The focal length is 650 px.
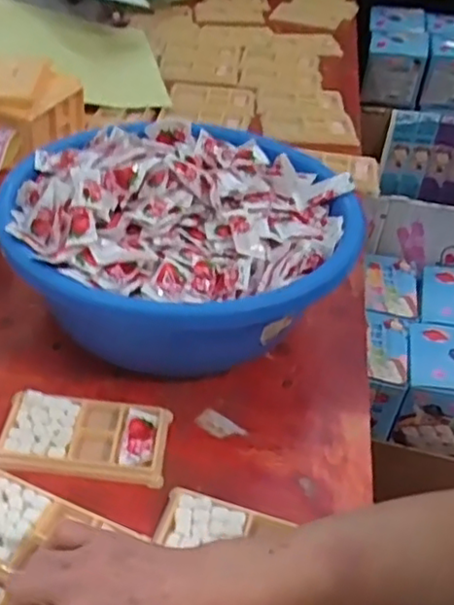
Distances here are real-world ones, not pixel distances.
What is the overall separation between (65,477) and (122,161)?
293 mm

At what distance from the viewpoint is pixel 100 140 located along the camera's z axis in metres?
0.66

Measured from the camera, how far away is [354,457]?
0.54 metres

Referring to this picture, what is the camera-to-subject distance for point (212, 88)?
1121mm

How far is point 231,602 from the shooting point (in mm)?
342

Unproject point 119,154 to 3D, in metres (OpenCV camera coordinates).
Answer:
(-0.102, -0.134, 0.623)

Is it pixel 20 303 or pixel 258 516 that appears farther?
pixel 20 303

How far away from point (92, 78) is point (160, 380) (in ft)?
2.38

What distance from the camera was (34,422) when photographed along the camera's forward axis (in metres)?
0.52

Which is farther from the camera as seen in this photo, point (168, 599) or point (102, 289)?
point (102, 289)

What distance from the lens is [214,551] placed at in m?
0.37

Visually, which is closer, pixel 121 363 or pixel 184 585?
pixel 184 585

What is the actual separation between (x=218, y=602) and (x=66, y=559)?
0.09m

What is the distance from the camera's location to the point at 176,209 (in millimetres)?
594

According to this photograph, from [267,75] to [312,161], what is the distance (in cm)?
55.0

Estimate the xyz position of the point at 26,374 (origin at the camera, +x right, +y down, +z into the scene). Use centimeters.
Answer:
(-18.2, 6.6, 57.5)

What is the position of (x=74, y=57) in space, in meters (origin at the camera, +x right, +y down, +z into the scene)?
(-0.259, -0.401, 1.144)

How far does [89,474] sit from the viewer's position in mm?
495

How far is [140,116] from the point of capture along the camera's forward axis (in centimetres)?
102.0

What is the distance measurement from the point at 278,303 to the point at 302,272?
0.215ft

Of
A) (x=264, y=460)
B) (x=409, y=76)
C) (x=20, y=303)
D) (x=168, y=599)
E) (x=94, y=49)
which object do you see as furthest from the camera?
(x=409, y=76)

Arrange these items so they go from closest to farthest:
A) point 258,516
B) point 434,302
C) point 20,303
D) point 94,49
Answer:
1. point 258,516
2. point 20,303
3. point 434,302
4. point 94,49

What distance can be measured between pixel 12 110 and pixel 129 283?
402 mm
